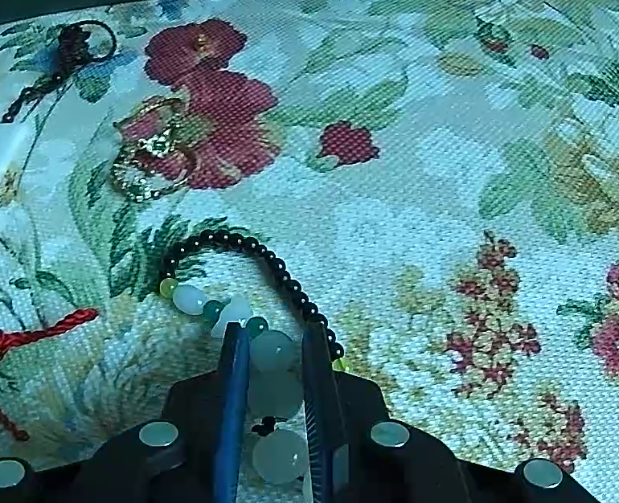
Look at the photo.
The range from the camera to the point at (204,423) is 9 centimeters.
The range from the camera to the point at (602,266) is 14 centimeters.
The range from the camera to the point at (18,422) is 12 centimeters.
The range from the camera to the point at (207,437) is 8 centimeters.
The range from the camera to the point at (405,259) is 15 centimeters.
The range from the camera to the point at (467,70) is 19 centimeters.
